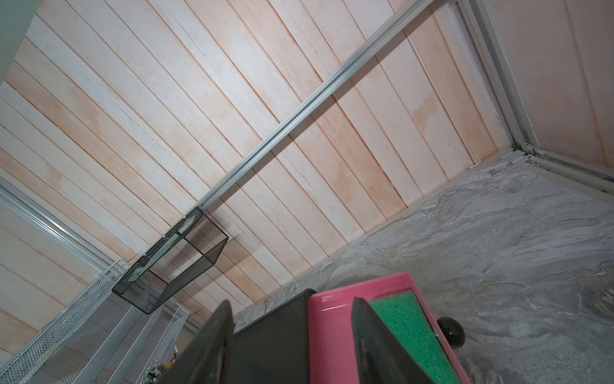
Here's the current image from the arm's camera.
Q: Along the viewing direction, how far away is the green sponge at column 409, row 322?
A: about 281mm
Q: Is point column 174, row 107 farther from the camera than point column 390, row 308, or is it the other way around?
A: point column 174, row 107
Q: Point column 237, row 105 is how far from the camera?
A: about 563mm
